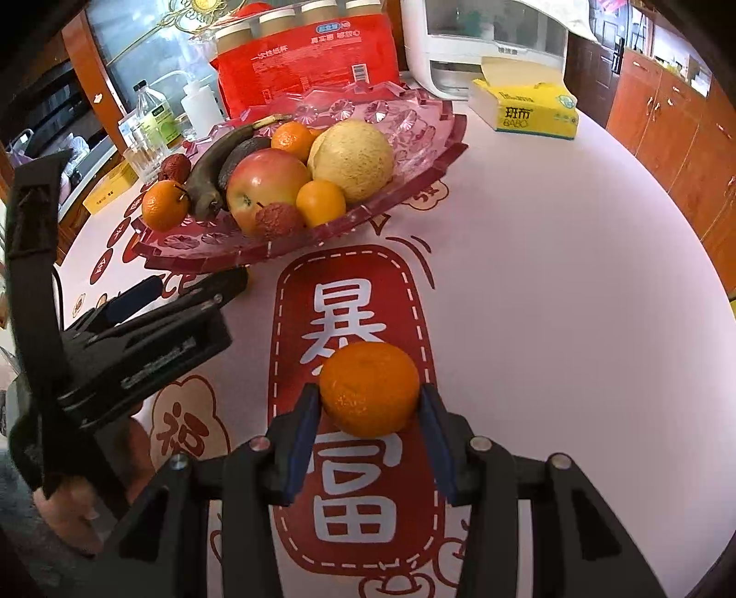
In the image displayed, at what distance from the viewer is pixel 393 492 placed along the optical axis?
0.121 meters

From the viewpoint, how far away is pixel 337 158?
16.2 cm

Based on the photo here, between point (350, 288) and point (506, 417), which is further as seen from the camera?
point (350, 288)

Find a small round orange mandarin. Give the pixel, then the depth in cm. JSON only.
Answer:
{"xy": [369, 389], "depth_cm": 10.5}

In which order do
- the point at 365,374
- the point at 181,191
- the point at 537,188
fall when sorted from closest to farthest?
the point at 365,374, the point at 181,191, the point at 537,188

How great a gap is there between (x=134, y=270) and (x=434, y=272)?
1.028ft

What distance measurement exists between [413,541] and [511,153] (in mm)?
346

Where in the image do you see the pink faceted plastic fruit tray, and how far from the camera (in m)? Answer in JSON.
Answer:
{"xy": [414, 152], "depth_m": 0.189}

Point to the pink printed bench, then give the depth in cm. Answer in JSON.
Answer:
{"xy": [575, 285], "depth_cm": 16.0}

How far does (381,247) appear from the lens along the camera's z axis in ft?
0.632

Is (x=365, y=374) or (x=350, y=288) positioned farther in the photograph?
(x=350, y=288)

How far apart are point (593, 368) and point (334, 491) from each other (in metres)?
0.168

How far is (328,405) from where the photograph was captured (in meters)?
0.110

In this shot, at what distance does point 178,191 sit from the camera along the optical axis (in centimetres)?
15.0

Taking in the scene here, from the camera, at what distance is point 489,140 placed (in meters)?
0.257

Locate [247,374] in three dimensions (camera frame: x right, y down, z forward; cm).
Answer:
(-7.5, 3.5, 16.0)

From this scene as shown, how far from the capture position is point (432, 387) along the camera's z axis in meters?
0.112

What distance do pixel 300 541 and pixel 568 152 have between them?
1.487ft

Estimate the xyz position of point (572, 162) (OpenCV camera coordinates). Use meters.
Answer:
(0.242, -0.183, 0.231)

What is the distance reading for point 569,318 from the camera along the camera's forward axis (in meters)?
0.150
